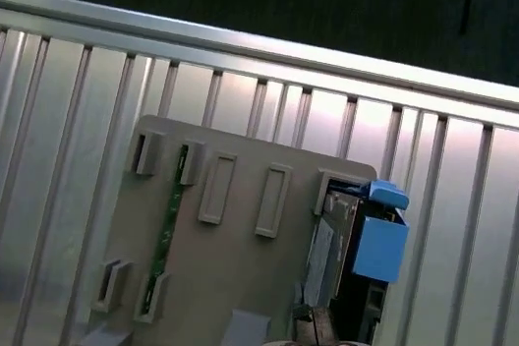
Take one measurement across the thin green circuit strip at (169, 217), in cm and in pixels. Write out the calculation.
Physical size ≈ 13.4 cm
Edges: (146, 313), (187, 146)
Size in the image = sqrt((187 - 146)^2 + (313 - 146)^2) = 172 px
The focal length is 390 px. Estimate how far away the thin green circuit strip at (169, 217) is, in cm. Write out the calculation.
Depth = focal length * physical size / size in the image = 390 * 13.4 / 172 = 30.4 cm
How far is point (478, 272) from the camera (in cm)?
32.5
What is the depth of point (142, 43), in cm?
33.7
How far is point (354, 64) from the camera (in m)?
0.334
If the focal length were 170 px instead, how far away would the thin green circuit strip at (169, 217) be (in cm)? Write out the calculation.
Depth = focal length * physical size / size in the image = 170 * 13.4 / 172 = 13.2 cm
